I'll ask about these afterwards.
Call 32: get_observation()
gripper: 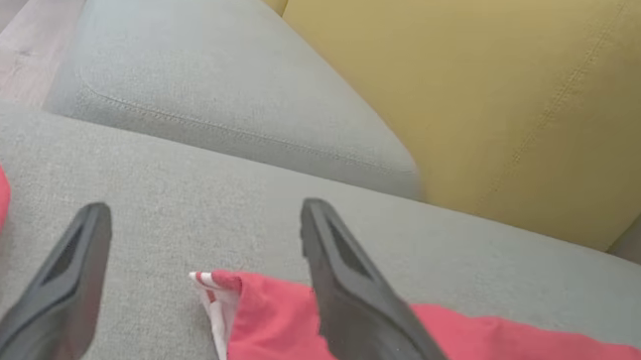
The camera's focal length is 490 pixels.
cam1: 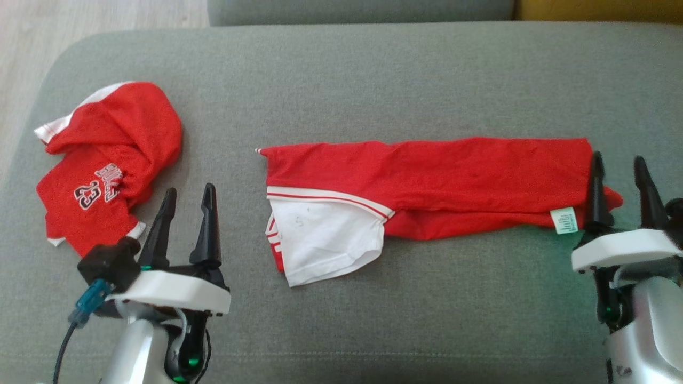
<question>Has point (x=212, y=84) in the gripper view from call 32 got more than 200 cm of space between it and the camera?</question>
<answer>No</answer>
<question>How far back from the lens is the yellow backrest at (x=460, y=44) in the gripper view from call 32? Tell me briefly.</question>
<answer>The yellow backrest at (x=460, y=44) in the gripper view from call 32 sits about 86.9 cm away.</answer>
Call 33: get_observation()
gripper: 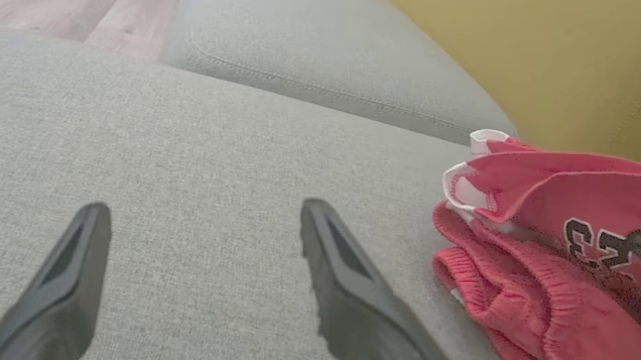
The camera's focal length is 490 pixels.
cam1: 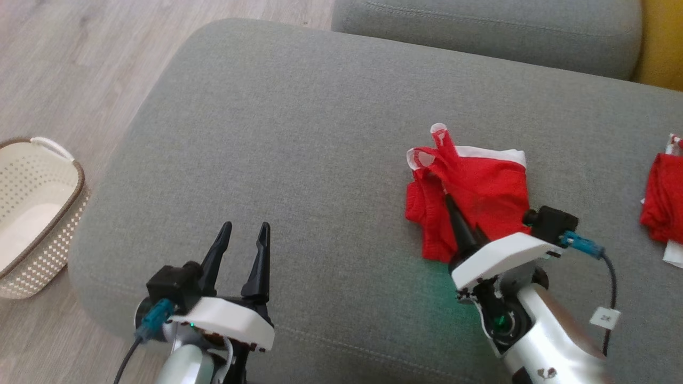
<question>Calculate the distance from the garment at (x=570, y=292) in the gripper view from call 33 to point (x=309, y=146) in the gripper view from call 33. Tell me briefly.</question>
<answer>Looks like 21.0 cm.</answer>
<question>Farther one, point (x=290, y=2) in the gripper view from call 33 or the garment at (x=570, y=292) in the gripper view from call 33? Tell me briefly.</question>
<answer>My answer is point (x=290, y=2) in the gripper view from call 33.</answer>
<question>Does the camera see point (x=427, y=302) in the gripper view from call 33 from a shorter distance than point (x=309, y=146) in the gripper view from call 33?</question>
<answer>Yes</answer>
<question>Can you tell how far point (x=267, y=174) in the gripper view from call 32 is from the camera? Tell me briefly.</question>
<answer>Maybe 46.3 cm.</answer>
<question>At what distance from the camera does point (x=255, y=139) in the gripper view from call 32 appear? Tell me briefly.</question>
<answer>It's about 64.4 cm away.</answer>
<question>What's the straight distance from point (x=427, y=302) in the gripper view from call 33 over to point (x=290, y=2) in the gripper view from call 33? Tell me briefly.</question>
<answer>approx 72.7 cm</answer>
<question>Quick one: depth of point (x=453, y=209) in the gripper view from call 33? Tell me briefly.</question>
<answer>Close to 31.5 cm.</answer>
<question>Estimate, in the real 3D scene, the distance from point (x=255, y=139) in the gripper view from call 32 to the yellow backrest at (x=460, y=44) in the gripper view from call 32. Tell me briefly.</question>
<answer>Roughly 42.0 cm in a straight line.</answer>
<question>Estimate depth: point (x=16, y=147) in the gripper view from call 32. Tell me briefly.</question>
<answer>Its depth is about 32.3 cm.</answer>
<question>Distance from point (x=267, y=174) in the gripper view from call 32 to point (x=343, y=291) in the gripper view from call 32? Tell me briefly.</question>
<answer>They're about 38.5 cm apart.</answer>
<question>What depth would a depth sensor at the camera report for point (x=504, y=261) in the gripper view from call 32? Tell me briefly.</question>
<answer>Approximately 49.6 cm.</answer>
